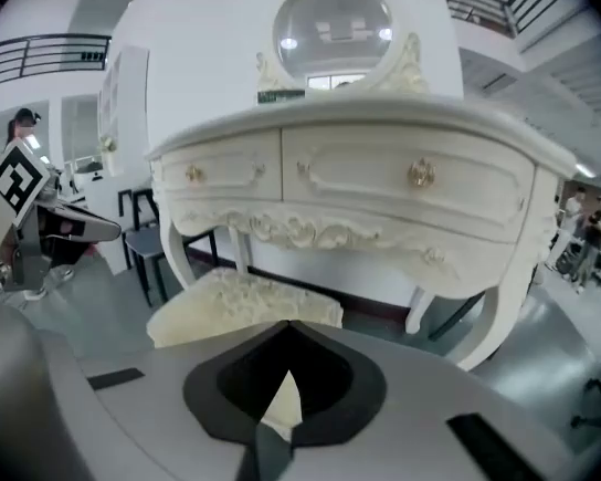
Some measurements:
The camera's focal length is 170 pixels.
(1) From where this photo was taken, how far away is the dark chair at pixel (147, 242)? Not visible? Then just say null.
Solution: 55.1 cm.
